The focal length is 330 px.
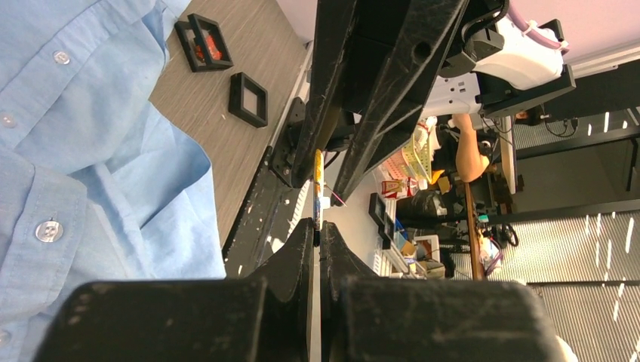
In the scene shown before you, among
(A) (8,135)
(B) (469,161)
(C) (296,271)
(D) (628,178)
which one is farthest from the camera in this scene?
(D) (628,178)

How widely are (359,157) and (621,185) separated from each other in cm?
447.5

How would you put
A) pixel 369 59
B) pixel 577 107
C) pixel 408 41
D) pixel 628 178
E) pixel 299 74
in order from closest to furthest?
pixel 408 41
pixel 369 59
pixel 299 74
pixel 577 107
pixel 628 178

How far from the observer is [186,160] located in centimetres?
42.4

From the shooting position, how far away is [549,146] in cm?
371.5

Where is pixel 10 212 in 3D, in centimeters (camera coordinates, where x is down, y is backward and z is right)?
(1.5, -16.4, -15.7)

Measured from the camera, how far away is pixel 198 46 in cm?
46.6

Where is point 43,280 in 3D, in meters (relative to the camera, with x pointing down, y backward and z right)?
(0.055, -0.179, -0.154)

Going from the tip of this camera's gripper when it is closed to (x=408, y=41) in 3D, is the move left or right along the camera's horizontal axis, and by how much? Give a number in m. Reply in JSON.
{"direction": "right", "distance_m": 0.043}

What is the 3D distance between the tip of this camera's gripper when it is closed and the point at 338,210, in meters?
0.61

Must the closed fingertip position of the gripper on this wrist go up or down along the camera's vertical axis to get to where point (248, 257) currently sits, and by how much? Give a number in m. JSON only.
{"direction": "down", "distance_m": 0.096}

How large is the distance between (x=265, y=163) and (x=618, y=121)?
4.33m

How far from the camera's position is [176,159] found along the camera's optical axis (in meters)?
0.41

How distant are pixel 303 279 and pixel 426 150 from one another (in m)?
1.18

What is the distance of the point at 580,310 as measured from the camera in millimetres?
3090

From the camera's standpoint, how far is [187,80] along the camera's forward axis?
1.487ft

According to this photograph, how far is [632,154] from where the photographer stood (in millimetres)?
3395

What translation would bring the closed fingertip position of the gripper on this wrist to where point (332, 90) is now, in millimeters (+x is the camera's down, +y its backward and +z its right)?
(-63, -11, 9)

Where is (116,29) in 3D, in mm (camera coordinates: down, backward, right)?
(-151, -319, -201)

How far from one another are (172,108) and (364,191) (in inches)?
23.50

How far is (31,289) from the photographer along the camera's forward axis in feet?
0.58

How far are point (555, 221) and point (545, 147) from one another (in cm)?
85.5

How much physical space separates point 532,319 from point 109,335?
4.0 cm

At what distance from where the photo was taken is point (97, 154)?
0.30 m

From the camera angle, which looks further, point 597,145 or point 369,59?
point 597,145

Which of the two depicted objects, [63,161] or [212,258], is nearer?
[63,161]
